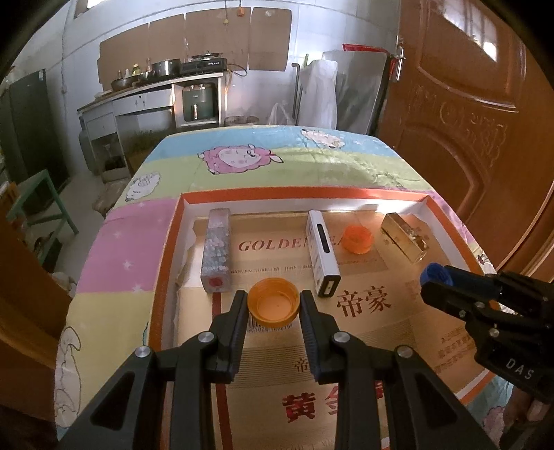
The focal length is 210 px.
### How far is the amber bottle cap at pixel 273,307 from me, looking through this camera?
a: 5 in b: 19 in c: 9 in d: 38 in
a

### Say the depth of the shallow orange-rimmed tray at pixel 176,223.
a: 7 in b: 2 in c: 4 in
a

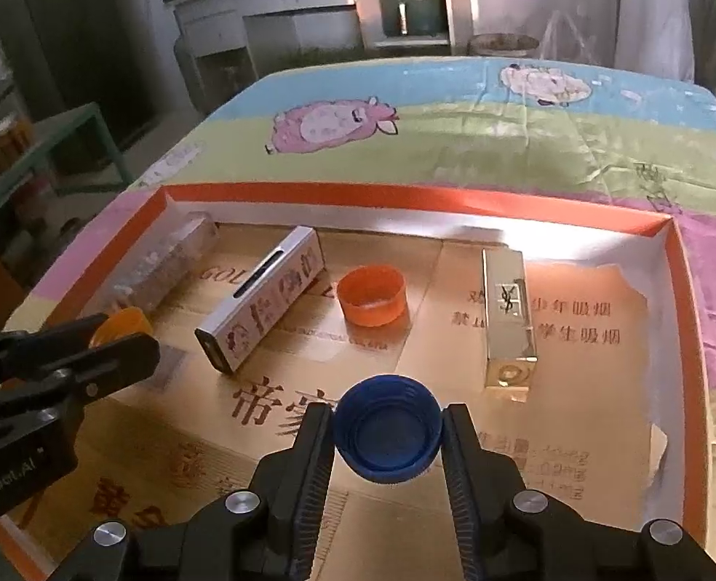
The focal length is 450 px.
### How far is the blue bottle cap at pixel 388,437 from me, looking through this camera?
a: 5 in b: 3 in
a

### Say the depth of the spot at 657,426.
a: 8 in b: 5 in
b

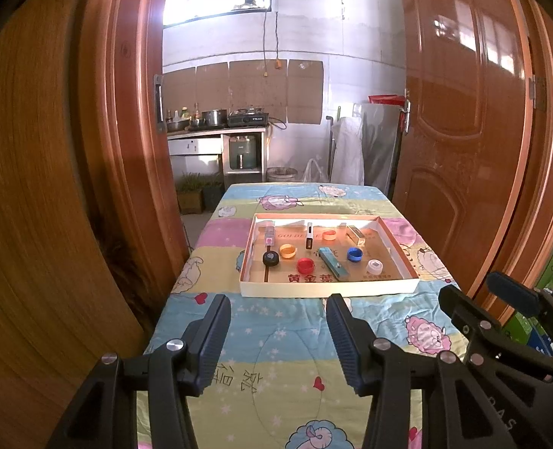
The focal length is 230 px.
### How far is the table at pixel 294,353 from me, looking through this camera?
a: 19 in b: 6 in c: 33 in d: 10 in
d

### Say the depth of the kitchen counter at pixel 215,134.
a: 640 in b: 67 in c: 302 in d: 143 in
b

